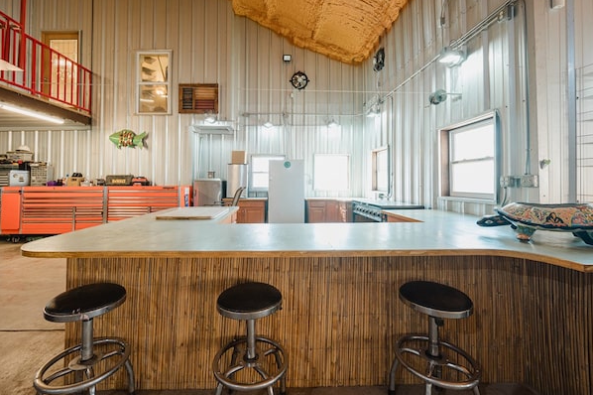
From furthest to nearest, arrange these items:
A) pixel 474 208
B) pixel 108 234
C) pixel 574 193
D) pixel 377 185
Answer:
pixel 377 185
pixel 474 208
pixel 574 193
pixel 108 234

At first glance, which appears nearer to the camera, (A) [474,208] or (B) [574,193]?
(B) [574,193]

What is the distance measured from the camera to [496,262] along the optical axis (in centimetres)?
170

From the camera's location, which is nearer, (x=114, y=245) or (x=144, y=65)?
(x=114, y=245)

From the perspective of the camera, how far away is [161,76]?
603cm

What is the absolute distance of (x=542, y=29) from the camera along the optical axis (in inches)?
80.5

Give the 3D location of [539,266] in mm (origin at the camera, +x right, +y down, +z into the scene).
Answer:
(1509, 429, 1593)

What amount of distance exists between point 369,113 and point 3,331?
593cm

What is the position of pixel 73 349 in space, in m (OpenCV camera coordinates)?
(-1.26, 0.87, 1.49)

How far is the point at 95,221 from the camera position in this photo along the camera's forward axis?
5351mm

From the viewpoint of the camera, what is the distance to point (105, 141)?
19.5 feet

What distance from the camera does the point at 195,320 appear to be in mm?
1659

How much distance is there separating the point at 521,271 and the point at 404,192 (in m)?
2.67

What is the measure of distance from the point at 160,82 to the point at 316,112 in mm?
3646

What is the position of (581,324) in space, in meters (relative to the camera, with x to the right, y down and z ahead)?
(1.56, 0.69, 1.40)

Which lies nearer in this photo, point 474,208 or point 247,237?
point 247,237

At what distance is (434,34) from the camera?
3380 mm

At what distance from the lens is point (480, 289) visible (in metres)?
1.70

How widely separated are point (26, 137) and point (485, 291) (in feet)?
28.5

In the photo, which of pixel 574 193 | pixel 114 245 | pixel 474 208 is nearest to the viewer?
pixel 114 245

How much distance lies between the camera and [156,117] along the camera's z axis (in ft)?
19.5

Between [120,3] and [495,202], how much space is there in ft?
26.8

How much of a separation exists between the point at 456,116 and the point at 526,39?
0.94 meters
